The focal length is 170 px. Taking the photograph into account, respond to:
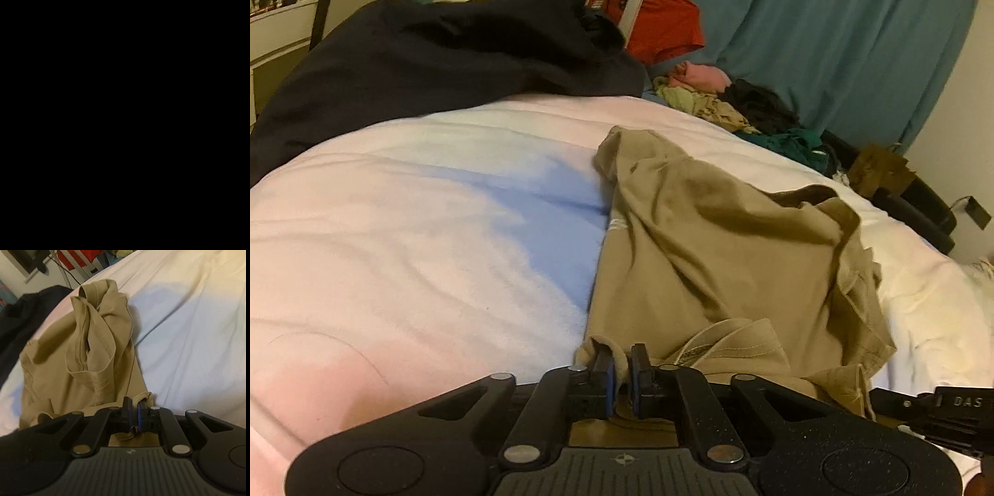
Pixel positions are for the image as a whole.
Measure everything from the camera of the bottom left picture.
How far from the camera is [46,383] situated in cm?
23.2

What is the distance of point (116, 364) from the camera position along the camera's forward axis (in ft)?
0.531

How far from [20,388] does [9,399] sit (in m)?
0.057

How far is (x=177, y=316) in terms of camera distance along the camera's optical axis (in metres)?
0.198

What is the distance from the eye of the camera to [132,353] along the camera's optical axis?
190 millimetres

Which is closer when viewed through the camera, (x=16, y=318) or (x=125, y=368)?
(x=125, y=368)

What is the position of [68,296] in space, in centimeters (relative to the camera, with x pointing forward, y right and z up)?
(47.4, -17.4, 23.6)

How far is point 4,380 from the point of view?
0.429m

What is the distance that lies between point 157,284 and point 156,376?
0.154m

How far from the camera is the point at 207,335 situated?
159 millimetres

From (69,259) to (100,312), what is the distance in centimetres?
84.0

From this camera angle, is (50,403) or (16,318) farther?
(16,318)

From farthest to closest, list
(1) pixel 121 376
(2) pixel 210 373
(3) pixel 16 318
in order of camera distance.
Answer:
(3) pixel 16 318
(1) pixel 121 376
(2) pixel 210 373

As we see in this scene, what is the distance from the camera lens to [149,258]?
0.316m

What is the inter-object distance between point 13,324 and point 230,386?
1.693ft

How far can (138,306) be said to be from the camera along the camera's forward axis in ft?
0.765

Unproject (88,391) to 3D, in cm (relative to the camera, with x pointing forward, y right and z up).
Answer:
(17.1, -3.5, -1.9)

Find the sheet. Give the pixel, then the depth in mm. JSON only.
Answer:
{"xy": [220, 321], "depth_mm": 158}
